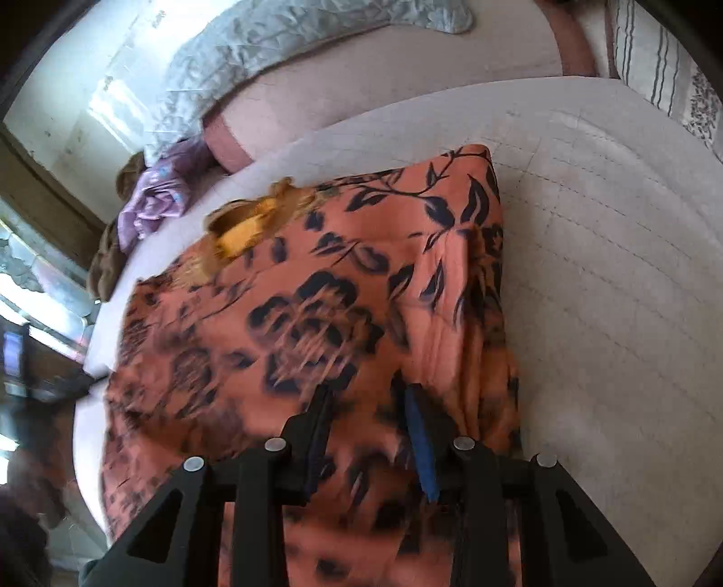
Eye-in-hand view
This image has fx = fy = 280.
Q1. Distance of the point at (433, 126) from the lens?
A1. Approx. 25.6 cm.

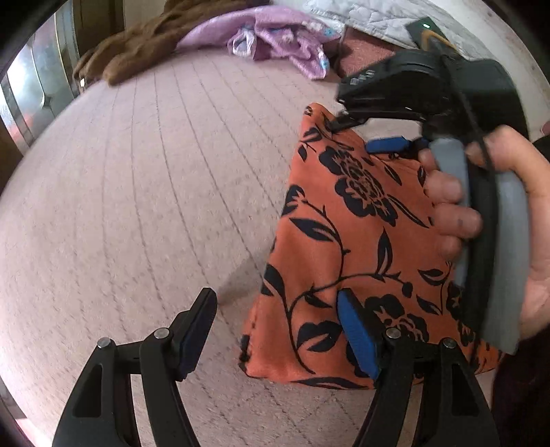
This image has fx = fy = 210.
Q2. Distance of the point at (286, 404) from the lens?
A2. Approx. 10.5 cm.

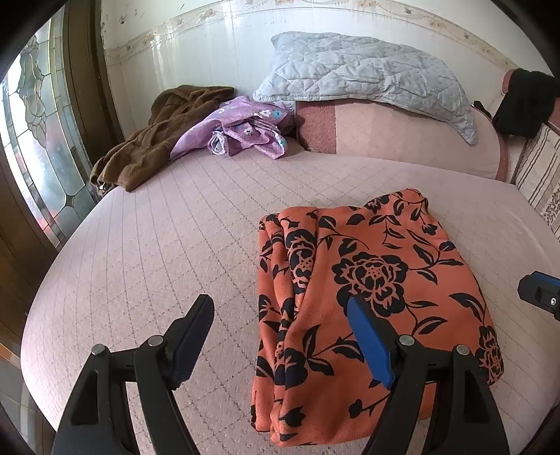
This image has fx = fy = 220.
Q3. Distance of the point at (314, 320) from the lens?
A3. Approx. 15.4 cm.

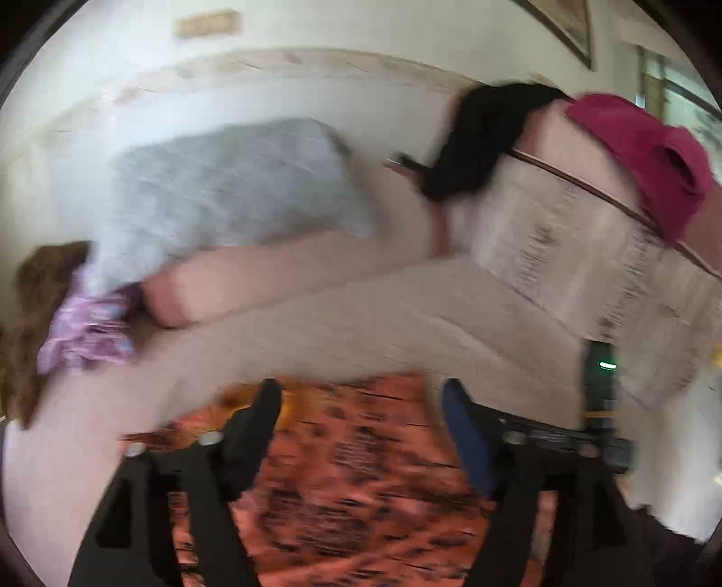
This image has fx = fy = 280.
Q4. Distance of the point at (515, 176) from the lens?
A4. Approx. 55.0 cm.

